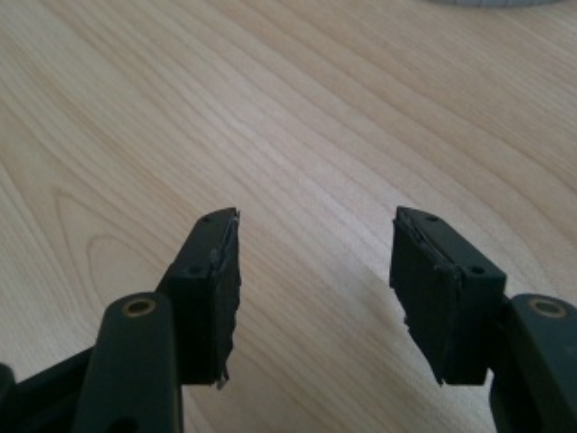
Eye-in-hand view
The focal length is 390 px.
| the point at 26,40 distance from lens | 8 in |
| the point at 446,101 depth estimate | 6 in |
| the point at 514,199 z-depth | 5 in |
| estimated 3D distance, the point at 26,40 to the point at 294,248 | 7 in |
